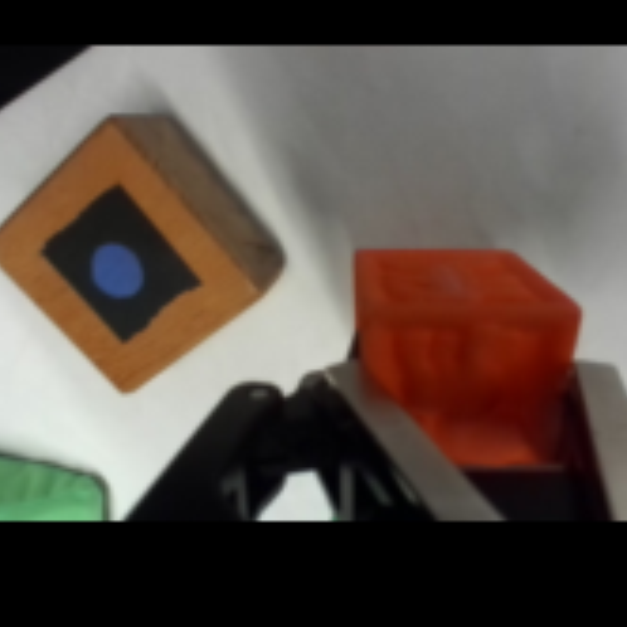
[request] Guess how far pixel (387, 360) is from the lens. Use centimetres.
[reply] 10.8cm
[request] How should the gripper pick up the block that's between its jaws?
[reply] Center the jaws on two opposite sides of the block, close them gently until it's held firmly, then lift straight up.
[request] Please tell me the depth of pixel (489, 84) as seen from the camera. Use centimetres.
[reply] 16.7cm
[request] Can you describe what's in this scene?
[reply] A gripper with black and metallic parts has a red-orange block between its jaws, over a white surface. To the left is a wooden block with a black patch and a blue dot on one face. Part of a green object shows at the lower left edge.
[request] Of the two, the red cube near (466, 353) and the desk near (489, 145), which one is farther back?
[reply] The desk
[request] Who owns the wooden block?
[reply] I can't tell from the photo who owns it.
